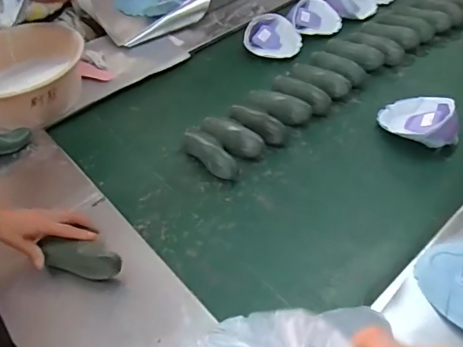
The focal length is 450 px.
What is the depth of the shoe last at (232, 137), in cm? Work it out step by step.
Endpoints: (201, 122), (262, 152)
Physical size ≈ 14.8 cm
Size in pixels = sqrt((262 - 201)^2 + (152 - 122)^2) = 68 px
Distance from the camera = focal length * physical size / size in pixels = 450 * 14.8 / 68 = 97.9 cm
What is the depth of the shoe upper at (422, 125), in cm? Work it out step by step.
Endpoints: (376, 121), (459, 121)
Physical size ≈ 17.7 cm
Size in pixels = 459 - 376 = 83 px
Distance from the camera = focal length * physical size / size in pixels = 450 * 17.7 / 83 = 96.0 cm
